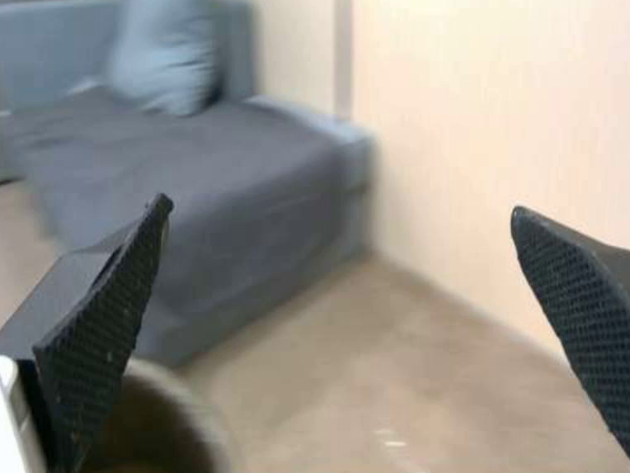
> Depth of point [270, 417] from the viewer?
82.8 cm
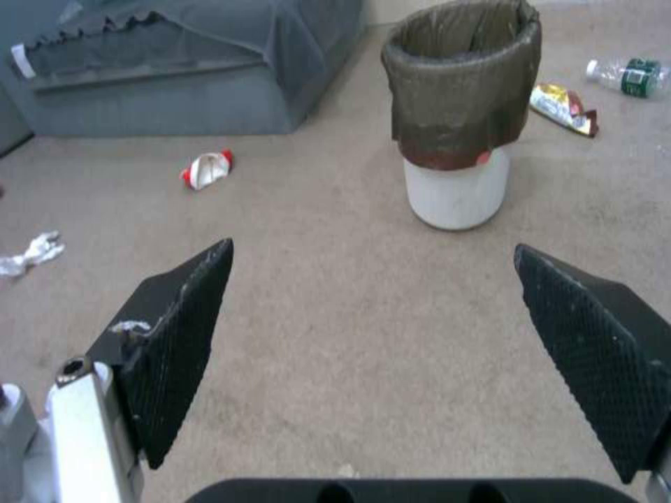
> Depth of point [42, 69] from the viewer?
130.8 cm
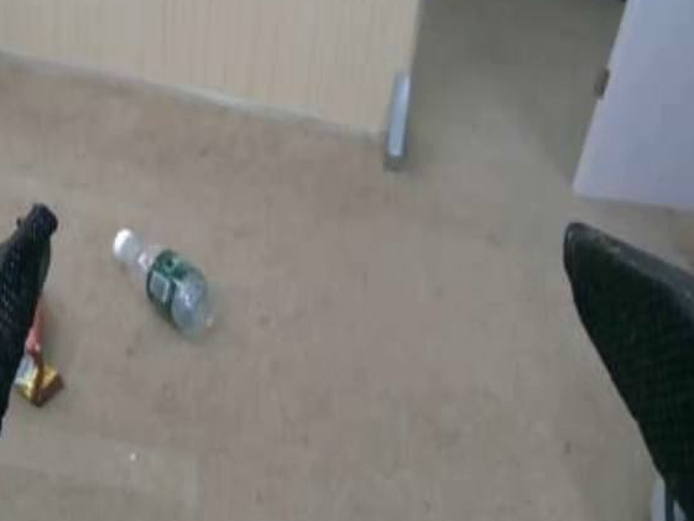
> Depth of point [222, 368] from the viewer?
73.1 cm
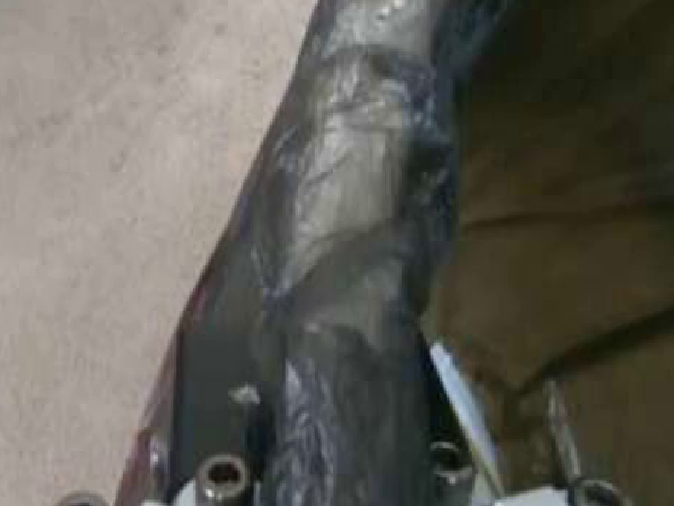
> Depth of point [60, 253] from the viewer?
52.5 cm
